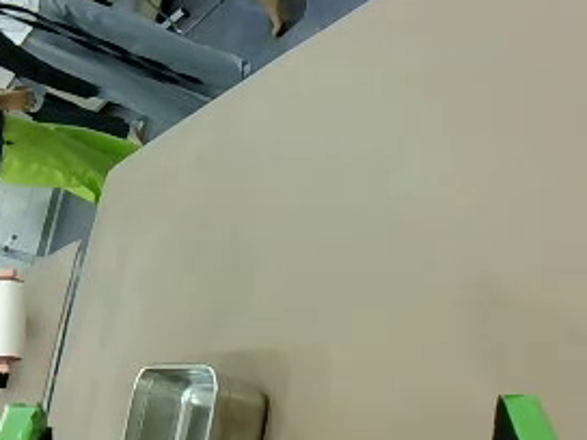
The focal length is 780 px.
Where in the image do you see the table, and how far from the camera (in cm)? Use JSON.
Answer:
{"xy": [564, 119], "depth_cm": 45.9}

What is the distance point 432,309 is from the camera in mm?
509

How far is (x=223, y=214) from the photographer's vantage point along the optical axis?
83.6cm

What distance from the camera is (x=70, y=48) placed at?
2293mm

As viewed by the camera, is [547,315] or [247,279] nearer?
[547,315]

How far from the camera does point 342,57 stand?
0.72 meters

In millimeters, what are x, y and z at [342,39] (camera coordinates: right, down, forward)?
(47, -172, 734)

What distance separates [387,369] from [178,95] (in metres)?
2.17

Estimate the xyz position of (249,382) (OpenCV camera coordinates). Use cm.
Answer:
(-3.9, 14.4, 68.0)

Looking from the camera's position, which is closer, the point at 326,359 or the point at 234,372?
the point at 326,359

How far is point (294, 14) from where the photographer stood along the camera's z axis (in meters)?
2.88

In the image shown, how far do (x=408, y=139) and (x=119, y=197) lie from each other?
27.37 inches

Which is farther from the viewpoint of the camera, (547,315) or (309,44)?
(309,44)

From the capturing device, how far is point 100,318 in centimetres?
108.3

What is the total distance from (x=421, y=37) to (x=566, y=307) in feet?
0.94

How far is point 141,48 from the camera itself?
2421mm

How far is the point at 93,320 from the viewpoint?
3.662ft

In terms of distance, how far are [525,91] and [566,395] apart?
206mm
